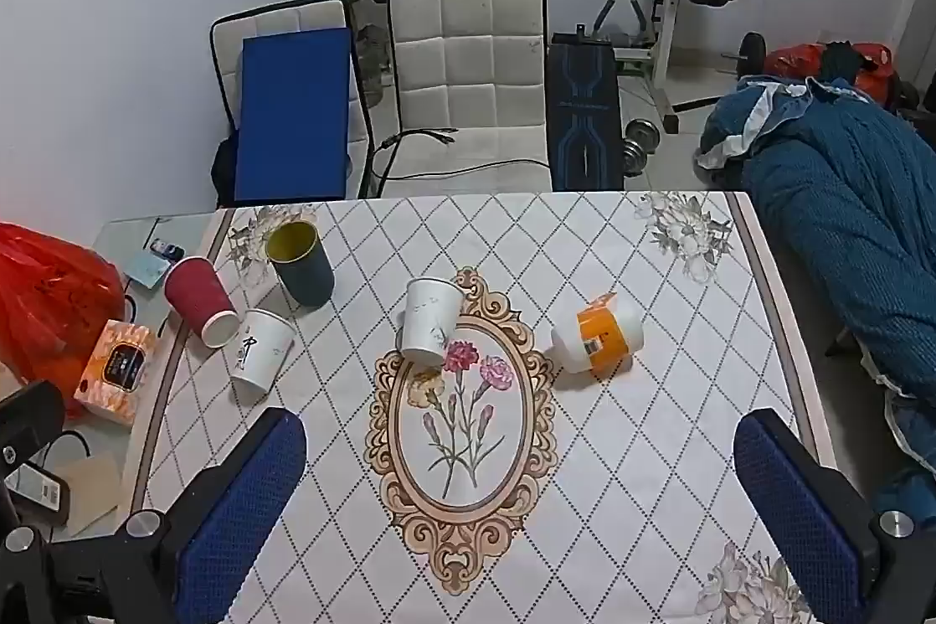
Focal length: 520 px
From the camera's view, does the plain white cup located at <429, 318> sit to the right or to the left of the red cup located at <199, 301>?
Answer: right
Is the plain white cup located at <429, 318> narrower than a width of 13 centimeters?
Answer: yes
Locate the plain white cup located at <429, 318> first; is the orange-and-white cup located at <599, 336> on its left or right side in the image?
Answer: right
